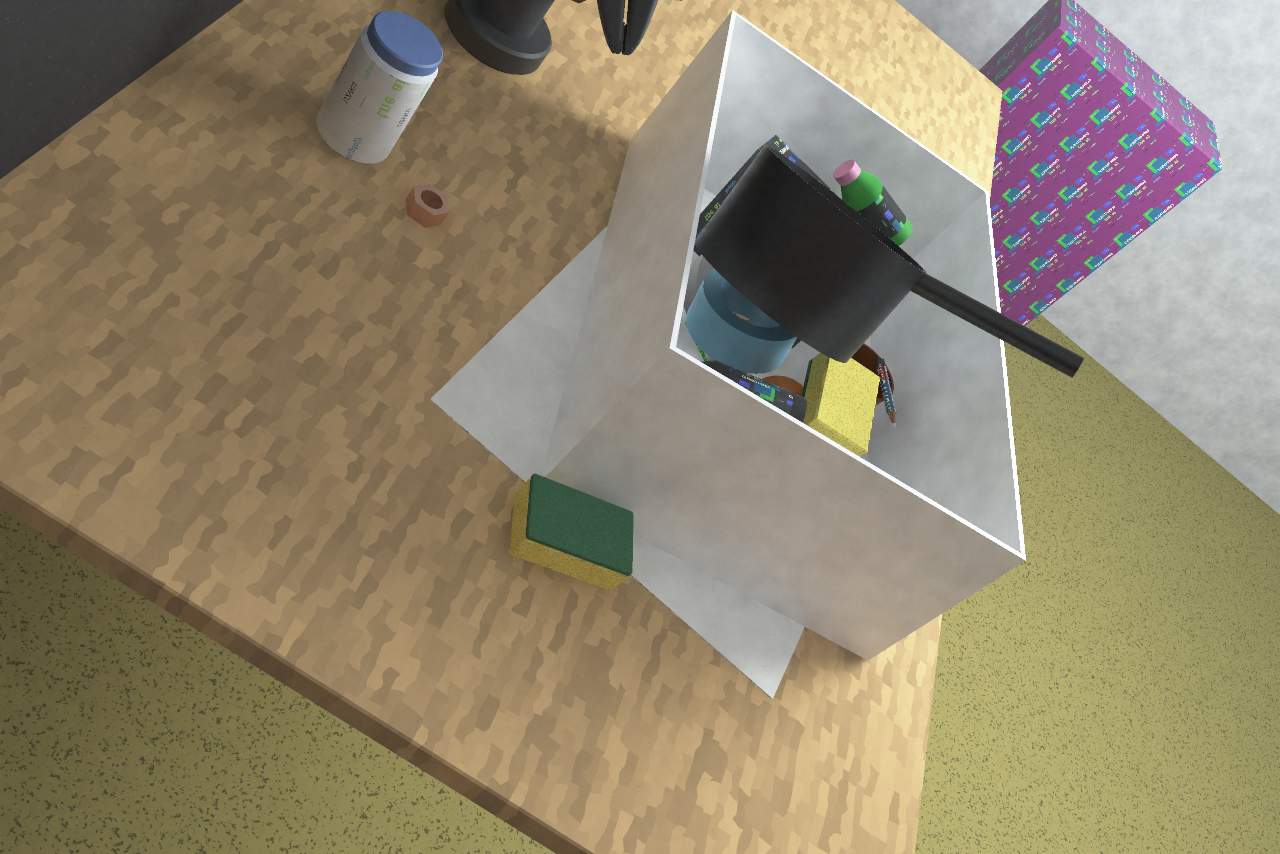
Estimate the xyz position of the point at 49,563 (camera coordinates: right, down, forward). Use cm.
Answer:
(-87.3, 20.2, 184.9)

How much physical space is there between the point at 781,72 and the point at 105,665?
1258 millimetres

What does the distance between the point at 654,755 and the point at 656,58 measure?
1.05 meters

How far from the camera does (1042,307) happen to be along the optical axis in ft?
10.20

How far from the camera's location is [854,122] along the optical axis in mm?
1526

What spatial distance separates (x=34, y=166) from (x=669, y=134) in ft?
2.18

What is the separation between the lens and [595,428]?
1.11 metres

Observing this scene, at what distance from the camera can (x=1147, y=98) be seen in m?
2.74

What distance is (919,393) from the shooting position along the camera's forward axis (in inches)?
57.60

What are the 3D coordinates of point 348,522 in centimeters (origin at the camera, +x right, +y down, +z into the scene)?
(-24.0, 7.9, 103.1)

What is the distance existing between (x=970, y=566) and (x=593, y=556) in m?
0.35

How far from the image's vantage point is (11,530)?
72.61 inches

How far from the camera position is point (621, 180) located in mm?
1520

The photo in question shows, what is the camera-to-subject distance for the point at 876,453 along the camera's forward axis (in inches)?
58.33

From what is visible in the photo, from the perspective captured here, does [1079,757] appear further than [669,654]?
Yes

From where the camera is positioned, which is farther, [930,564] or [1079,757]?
[1079,757]

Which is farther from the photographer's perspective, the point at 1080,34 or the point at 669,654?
the point at 1080,34

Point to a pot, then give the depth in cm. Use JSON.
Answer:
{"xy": [833, 266], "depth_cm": 113.4}
